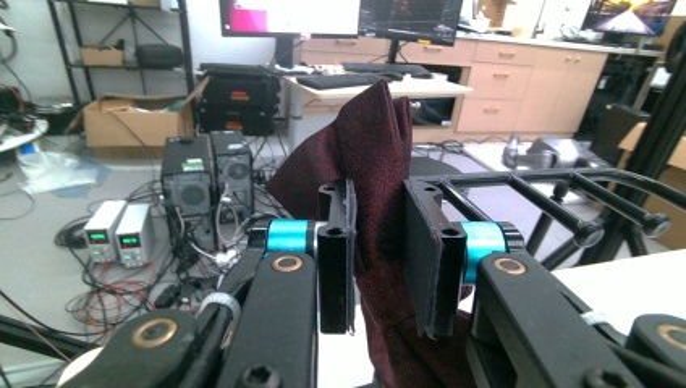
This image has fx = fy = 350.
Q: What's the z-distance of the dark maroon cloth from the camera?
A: Relative to the camera, the dark maroon cloth sits at a depth of 0.4ft.
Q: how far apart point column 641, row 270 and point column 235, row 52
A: The 3D distance between point column 641, row 270 and point column 235, row 52 comes to 8.8ft.
